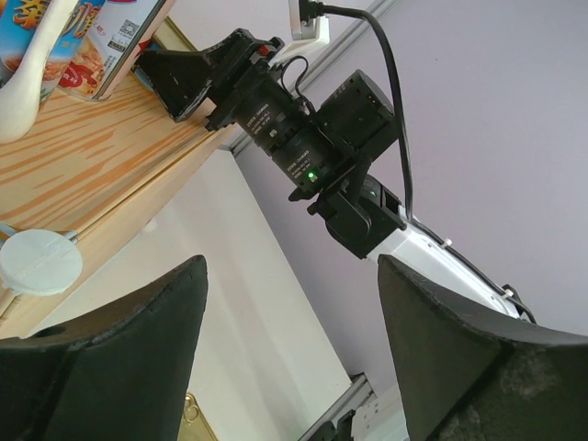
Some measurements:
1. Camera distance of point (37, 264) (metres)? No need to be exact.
0.17 m
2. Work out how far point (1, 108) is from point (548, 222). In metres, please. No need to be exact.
0.84 m
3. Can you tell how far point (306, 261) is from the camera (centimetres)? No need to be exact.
99 cm
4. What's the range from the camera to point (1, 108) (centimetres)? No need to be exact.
18 cm
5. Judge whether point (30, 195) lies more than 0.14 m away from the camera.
Yep
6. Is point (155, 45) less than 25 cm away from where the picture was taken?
Nope
